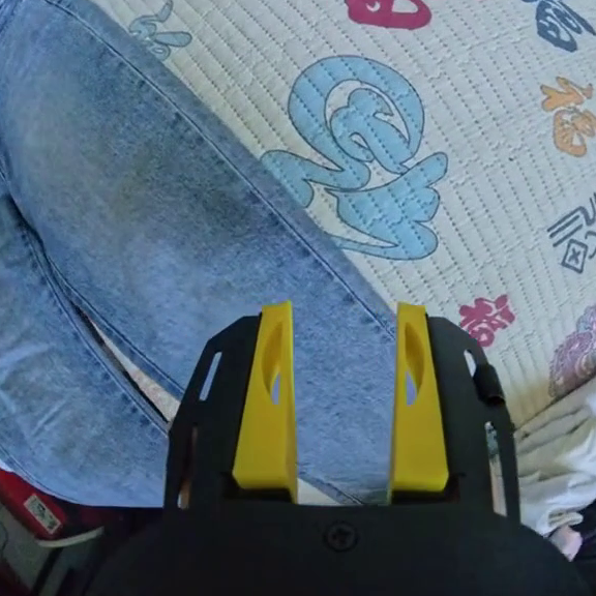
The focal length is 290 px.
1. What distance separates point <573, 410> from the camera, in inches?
7.4 in
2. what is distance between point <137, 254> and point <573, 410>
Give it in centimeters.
43.4 cm
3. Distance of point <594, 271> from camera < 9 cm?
No
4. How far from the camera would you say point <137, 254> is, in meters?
0.226 m
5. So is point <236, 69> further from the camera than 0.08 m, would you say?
Yes
